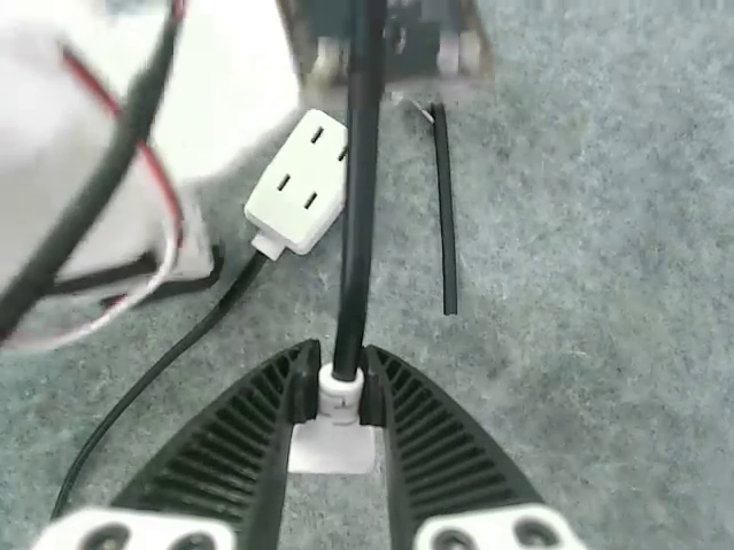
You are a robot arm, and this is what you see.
**depth of the white plug at (330, 449)
I need it in m. Format: JSON**
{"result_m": 0.127}

**Camera-to-pixel (624, 443) range? I need it in m. Format: JSON**
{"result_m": 0.216}

**Identify whichever of pixel (284, 443) and pixel (294, 505) lies farther from the camera. Format: JSON**
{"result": "pixel (294, 505)"}

**Give me the difference in range between pixel (703, 69) and pixel (445, 467), the first being farther. I need it in m. Format: JSON**
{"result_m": 0.141}

**Can you tell how far pixel (522, 319) is from the camera? I need it in m. Format: JSON**
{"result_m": 0.217}

**What distance is pixel (449, 364) from the camera at? I need it in m. Format: JSON**
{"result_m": 0.214}

